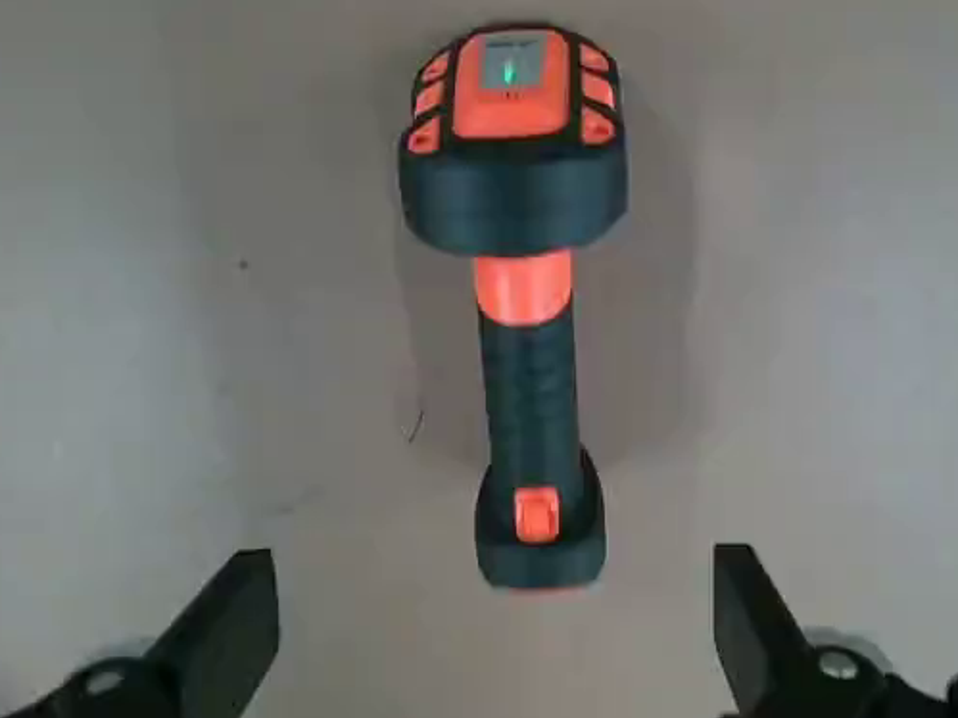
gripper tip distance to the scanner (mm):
89
